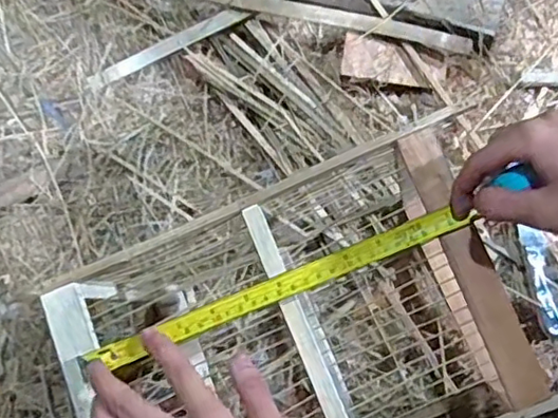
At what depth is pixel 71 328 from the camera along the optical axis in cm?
47.7

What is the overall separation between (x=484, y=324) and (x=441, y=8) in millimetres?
409

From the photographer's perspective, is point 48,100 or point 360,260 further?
point 48,100

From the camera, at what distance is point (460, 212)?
42.0 centimetres

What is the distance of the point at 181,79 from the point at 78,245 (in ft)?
0.72

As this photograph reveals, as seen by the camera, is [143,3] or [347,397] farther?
[143,3]

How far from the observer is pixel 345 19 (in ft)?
2.25

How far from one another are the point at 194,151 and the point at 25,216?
202mm

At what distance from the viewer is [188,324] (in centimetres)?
45.1

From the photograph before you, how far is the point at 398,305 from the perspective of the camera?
2.134ft

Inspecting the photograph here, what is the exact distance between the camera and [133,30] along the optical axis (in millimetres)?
764

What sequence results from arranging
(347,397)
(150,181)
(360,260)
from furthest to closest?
(150,181) → (347,397) → (360,260)

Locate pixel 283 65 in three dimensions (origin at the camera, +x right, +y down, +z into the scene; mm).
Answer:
(8, -165, 719)

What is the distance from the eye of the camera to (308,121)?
0.70 meters

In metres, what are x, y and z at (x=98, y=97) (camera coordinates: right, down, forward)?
(-0.206, -0.131, 0.762)

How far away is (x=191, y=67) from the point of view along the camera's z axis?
748 millimetres

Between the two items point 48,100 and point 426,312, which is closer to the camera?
point 426,312

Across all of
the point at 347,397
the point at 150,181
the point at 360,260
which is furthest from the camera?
the point at 150,181

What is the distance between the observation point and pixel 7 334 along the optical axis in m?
0.72

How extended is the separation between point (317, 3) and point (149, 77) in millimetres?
216

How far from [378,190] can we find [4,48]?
487mm

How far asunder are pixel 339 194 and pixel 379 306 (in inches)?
5.05

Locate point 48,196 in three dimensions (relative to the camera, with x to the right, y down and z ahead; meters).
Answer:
(-0.255, -0.015, 0.750)
